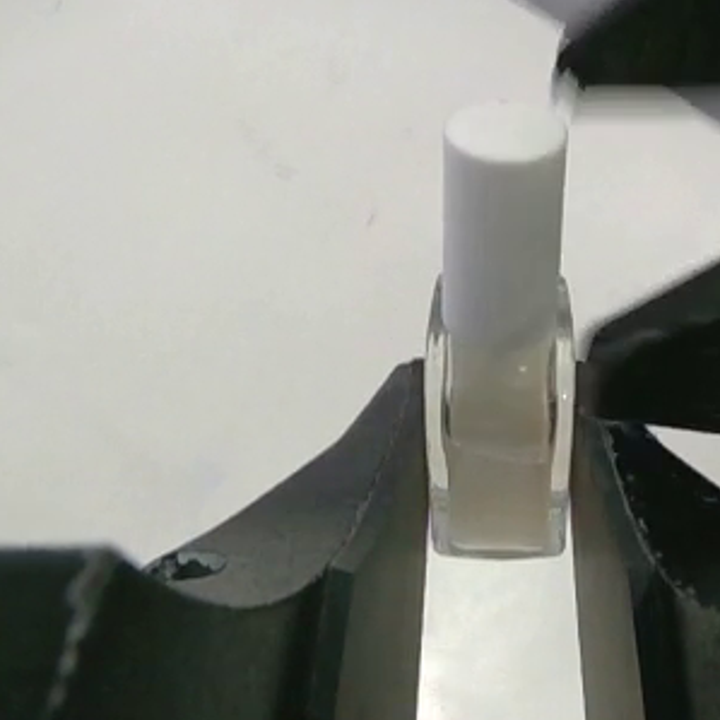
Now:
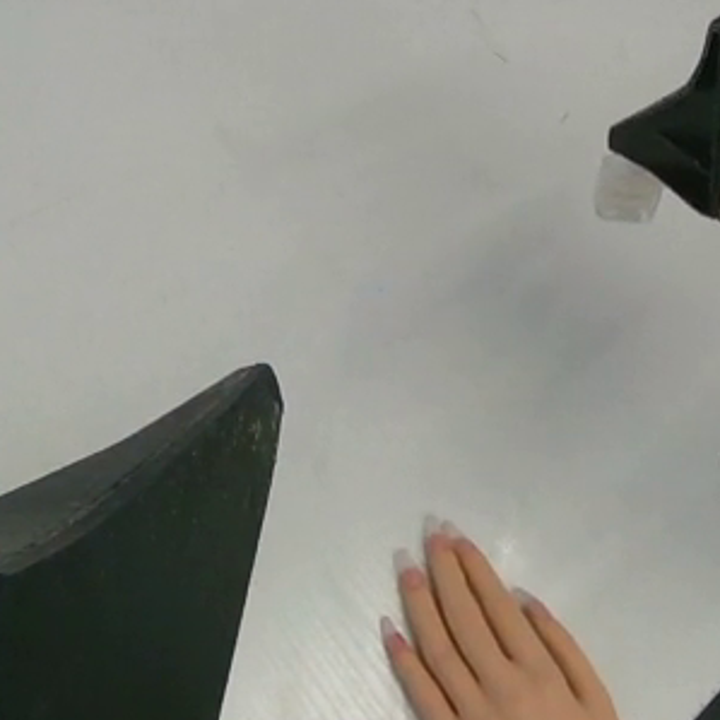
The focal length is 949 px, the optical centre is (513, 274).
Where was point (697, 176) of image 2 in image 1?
moved
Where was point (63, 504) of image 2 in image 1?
on the gripper
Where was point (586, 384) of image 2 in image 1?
hidden
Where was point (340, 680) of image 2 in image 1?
out of view
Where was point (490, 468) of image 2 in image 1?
hidden
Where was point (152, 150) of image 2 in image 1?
out of view
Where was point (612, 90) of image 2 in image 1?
[414, 174]
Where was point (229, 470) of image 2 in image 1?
on the gripper
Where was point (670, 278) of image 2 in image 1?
hidden
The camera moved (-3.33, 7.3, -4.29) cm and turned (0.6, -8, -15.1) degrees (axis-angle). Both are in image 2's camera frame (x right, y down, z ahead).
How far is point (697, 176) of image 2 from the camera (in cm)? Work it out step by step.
In image 1: it moved, so can't triangulate
Depth by eye: about 46.7 cm
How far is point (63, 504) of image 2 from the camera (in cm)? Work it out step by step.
In image 1: it moves with the camera, so can't triangulate
Depth by eye: about 8.9 cm
